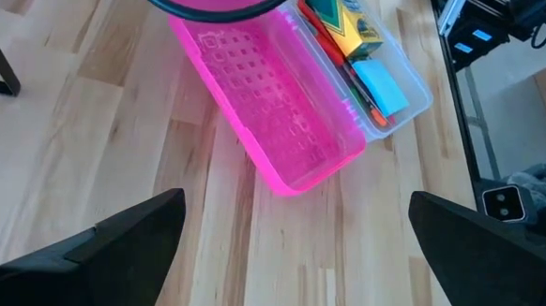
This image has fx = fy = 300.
I'd like the distance from the camera to point (3, 151). about 0.221 m
how much further back is point (528, 154) compared to point (458, 128) about 1.785 m
How far off is point (250, 59) from whoever took this picture? about 0.327 m
Point (432, 45) further away than point (491, 86)? no
At what distance from the camera does point (430, 27) appear? about 0.531 m
Determine the distance from point (458, 128) to point (491, 86). about 2.500 m
Q: distance between point (430, 27) and point (528, 154)? about 2.383 m
